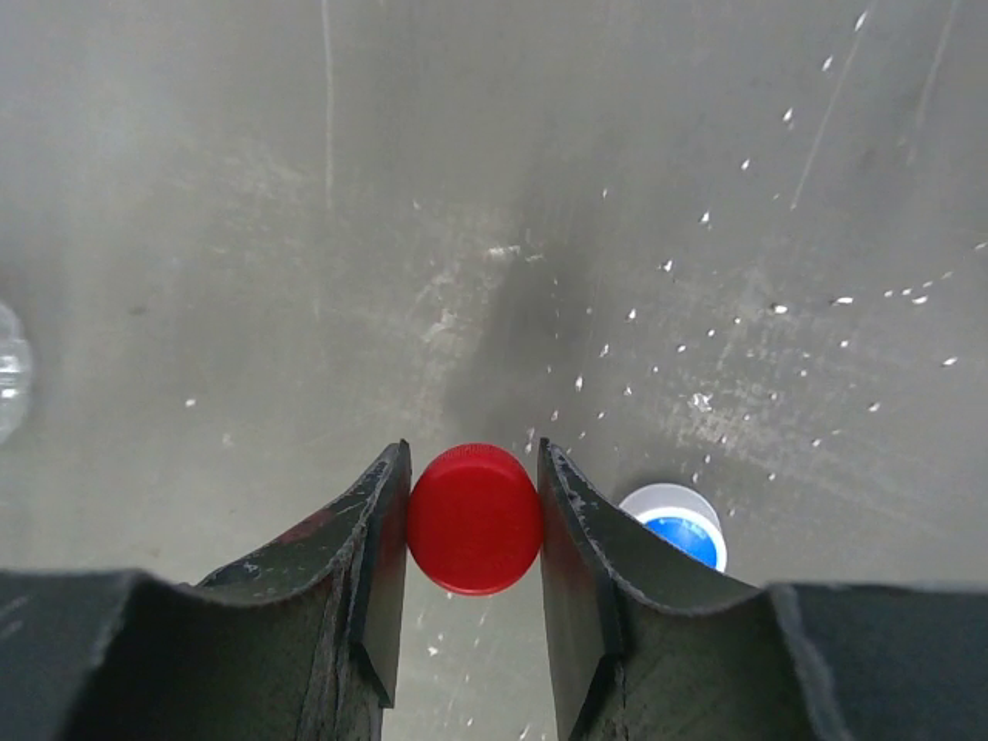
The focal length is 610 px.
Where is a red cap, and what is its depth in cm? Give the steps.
Pixel: (474, 510)
Edges: (424, 470), (525, 570)
Apparent size = √((525 - 424)² + (570 - 470)²) = 142 px
Real size ≈ 3.1 cm
Distance = focal length · real size / apparent size = 610 · 3.1 / 142 = 13.3 cm
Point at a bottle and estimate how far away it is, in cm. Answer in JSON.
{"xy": [16, 351], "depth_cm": 19.6}
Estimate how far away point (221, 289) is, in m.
0.18
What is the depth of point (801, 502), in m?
0.17
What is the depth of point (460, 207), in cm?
16.3
